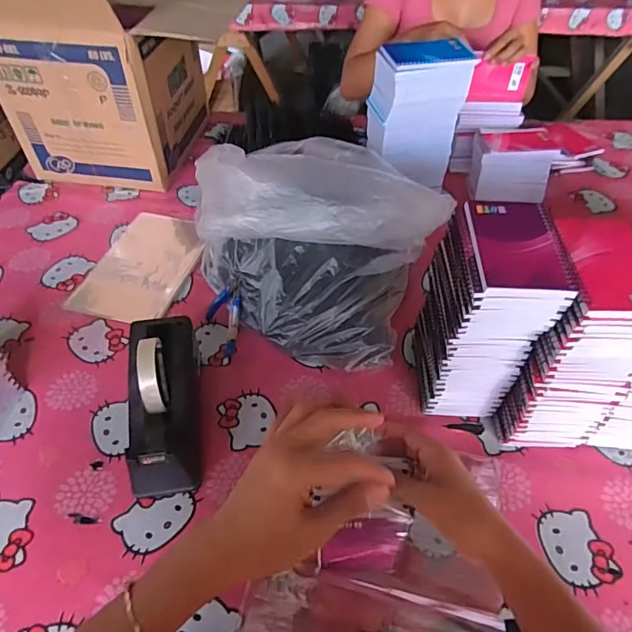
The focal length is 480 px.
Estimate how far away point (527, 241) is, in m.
0.464
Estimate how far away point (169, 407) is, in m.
0.542
